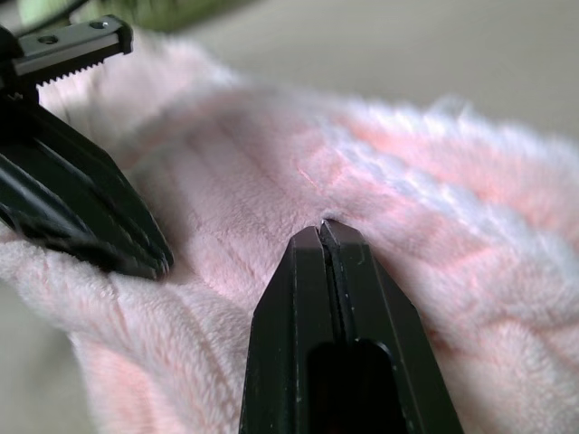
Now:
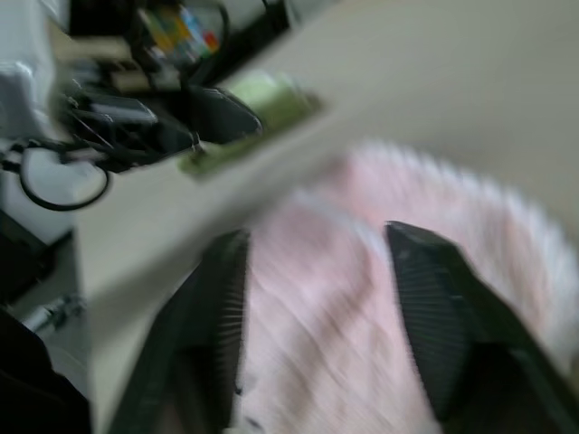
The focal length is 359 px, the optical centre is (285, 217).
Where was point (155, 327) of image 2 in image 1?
on the gripper
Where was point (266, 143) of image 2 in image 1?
[167, 38]
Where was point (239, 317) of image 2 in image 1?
on the gripper
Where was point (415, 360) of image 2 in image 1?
on the gripper
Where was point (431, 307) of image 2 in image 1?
on the gripper
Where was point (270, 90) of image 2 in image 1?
out of view
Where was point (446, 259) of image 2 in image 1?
on the gripper
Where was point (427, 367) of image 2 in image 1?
on the gripper
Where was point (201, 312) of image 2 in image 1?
on the gripper
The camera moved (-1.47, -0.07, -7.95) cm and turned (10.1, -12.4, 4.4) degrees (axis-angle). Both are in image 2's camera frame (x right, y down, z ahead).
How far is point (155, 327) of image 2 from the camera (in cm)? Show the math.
In image 1: it moves with the camera, so can't triangulate
Estimated depth ≈ 6.7 cm
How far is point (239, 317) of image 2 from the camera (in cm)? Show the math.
In image 1: it moves with the camera, so can't triangulate
Estimated depth ≈ 8.0 cm
